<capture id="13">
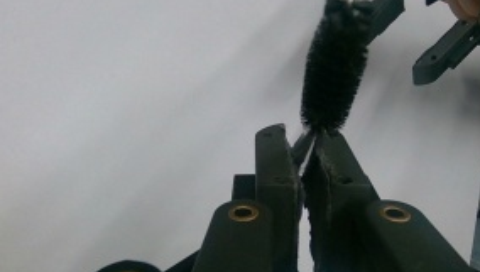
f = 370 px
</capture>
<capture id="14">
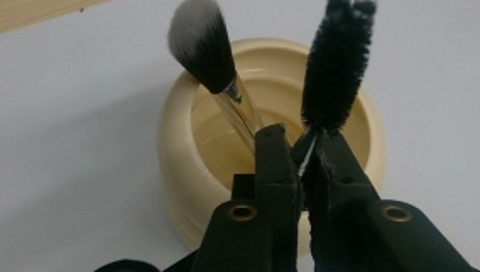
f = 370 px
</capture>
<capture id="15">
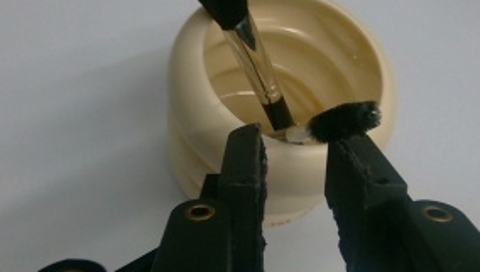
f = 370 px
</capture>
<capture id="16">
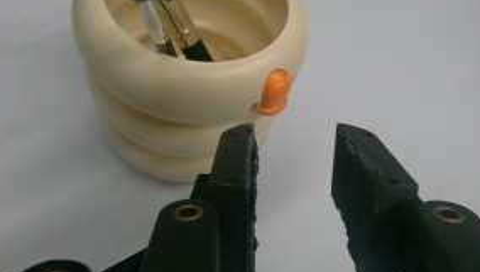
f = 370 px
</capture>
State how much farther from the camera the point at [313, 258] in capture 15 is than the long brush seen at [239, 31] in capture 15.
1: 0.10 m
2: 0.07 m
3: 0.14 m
2
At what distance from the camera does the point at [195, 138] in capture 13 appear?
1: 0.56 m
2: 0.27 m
2
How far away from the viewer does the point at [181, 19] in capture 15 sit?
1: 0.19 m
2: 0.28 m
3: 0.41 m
2
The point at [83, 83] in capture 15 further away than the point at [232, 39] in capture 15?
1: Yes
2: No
1
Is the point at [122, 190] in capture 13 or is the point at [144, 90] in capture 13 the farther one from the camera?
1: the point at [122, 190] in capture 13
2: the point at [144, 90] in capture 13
2
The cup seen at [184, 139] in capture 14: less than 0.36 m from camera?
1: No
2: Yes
2
